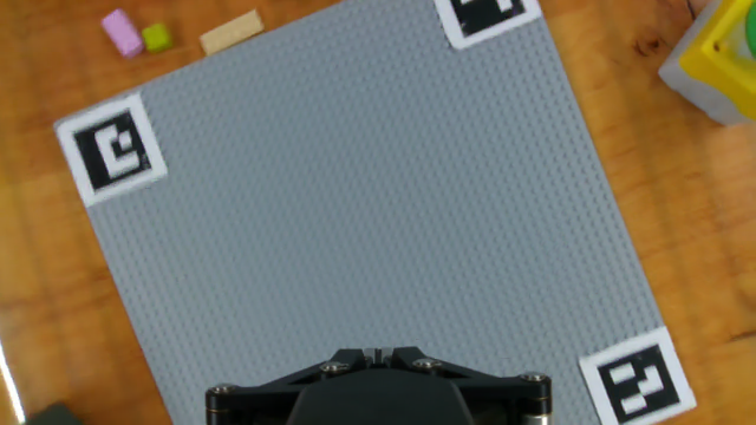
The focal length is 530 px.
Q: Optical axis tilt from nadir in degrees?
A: 3 deg.
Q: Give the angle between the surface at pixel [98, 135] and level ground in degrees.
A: 1 deg.
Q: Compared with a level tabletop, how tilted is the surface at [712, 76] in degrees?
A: 88 deg.
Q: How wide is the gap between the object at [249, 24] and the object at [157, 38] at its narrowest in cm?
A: 2 cm.
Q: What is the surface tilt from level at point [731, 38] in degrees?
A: 7 deg.
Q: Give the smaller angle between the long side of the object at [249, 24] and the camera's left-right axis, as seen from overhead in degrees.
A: 26 deg.
